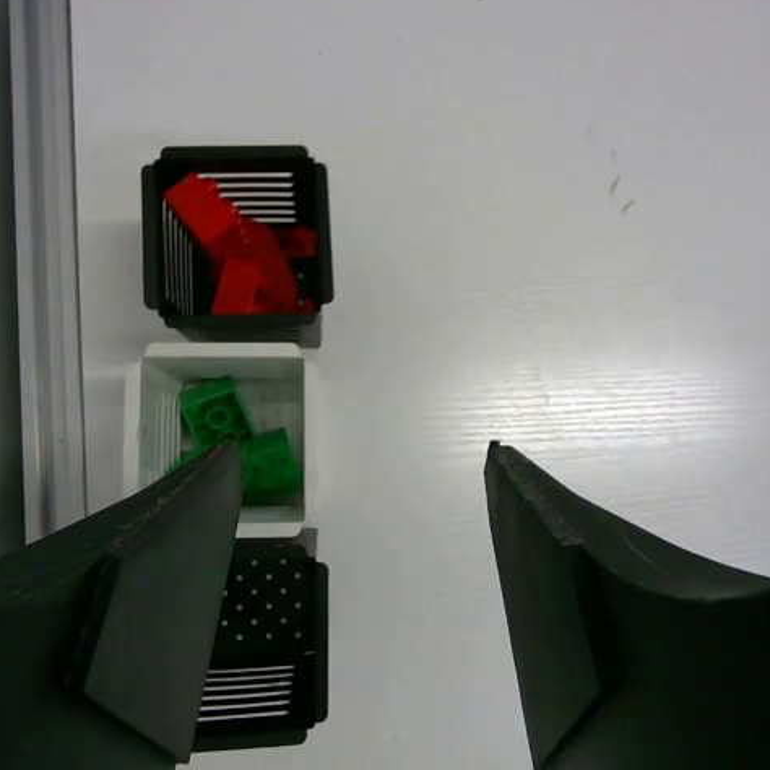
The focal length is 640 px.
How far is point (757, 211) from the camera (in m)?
0.436
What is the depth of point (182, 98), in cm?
40.4
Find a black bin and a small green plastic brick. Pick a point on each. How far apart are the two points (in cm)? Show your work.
Black bin: pixel (179, 281), depth ≈ 31.9 cm
Small green plastic brick: pixel (215, 416), depth ≈ 36.2 cm
Difference in the image plane ≈ 7.0 cm
Depth difference = 36.2 - 31.9 = 4.3 cm
Distance = √(difference in the image plane² + depth difference²) = √(7.0² + 4.3²) = 8.2 cm
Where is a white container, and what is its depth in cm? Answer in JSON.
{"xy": [150, 403], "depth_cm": 29.8}
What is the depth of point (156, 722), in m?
0.097
